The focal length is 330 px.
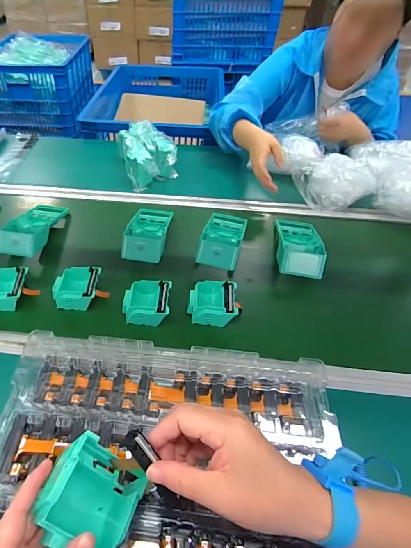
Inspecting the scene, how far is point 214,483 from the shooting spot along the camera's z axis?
0.229 meters

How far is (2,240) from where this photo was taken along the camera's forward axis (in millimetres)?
600

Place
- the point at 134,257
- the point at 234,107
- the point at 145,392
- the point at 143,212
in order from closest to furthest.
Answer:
the point at 145,392
the point at 134,257
the point at 143,212
the point at 234,107

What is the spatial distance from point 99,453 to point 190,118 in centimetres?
157.7

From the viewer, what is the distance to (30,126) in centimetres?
169.1

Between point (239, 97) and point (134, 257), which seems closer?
point (134, 257)

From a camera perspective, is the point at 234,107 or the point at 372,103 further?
the point at 372,103

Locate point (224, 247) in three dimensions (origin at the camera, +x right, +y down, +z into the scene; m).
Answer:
(0.030, -0.051, 0.665)

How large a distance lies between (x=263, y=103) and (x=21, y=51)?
64.52 inches

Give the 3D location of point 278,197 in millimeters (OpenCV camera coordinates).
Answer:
(180, -198, 915)

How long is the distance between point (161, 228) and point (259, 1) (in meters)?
1.433

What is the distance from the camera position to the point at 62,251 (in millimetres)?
675

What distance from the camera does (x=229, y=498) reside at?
0.224 m

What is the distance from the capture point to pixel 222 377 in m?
0.431

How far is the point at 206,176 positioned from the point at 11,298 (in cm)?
72.1

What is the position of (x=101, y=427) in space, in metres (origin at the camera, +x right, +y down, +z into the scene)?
(-0.119, 0.173, 0.349)

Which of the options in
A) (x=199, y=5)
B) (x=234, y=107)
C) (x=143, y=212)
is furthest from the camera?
(x=199, y=5)

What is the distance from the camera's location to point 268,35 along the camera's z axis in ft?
5.389

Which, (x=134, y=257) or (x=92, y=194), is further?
(x=92, y=194)

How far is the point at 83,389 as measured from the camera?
1.309ft

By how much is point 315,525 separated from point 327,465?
0.146 ft

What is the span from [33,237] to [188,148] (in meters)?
0.627

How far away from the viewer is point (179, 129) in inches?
42.53
